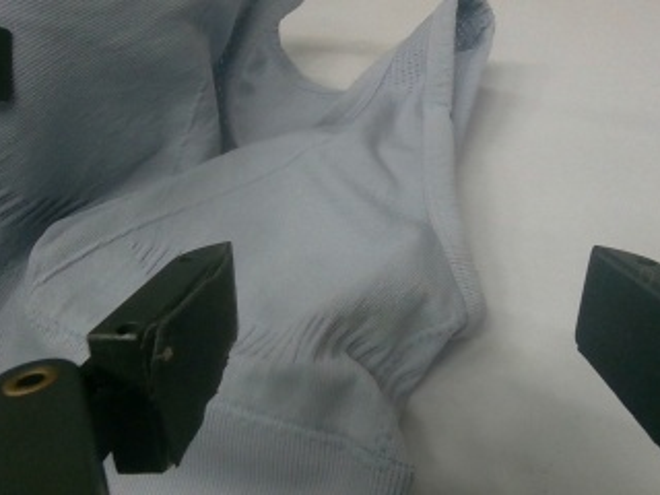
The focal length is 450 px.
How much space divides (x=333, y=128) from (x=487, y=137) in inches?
3.43

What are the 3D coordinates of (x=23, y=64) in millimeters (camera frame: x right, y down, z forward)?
(-132, -79, 204)

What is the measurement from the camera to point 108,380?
6.9cm

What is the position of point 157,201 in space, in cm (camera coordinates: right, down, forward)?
(-9.0, -2.5, 24.3)

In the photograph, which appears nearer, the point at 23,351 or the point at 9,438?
the point at 9,438

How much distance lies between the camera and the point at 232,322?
9.6 centimetres

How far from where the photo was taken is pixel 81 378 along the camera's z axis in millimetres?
65

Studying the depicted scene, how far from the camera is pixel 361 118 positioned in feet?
0.828

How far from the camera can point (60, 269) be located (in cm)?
22.2

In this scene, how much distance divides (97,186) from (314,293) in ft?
0.476

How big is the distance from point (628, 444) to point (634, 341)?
3.47 inches

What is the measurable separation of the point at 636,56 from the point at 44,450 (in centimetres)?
33.2

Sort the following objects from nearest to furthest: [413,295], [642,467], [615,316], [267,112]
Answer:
[615,316], [642,467], [413,295], [267,112]

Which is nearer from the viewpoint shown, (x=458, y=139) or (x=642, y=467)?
(x=642, y=467)

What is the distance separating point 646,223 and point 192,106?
0.784 ft

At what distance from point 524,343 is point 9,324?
232mm

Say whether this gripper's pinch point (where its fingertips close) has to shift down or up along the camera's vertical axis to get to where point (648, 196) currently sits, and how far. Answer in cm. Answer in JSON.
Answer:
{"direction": "up", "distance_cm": 3.0}

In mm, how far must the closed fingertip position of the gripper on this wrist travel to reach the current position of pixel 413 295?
69

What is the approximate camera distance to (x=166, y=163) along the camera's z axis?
10.37 inches

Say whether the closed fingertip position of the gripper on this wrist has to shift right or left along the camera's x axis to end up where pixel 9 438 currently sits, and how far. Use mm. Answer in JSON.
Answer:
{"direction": "left", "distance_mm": 54}

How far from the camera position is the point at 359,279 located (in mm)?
184

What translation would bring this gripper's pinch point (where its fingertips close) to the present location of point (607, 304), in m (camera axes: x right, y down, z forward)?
(0.036, 0.004, -0.030)

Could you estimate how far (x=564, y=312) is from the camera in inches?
6.63

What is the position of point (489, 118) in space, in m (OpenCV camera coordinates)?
(0.092, -0.074, 0.251)

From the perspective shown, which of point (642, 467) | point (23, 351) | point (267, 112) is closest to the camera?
point (642, 467)

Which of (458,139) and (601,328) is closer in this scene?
(601,328)

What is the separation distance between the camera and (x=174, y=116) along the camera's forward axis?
0.258 metres
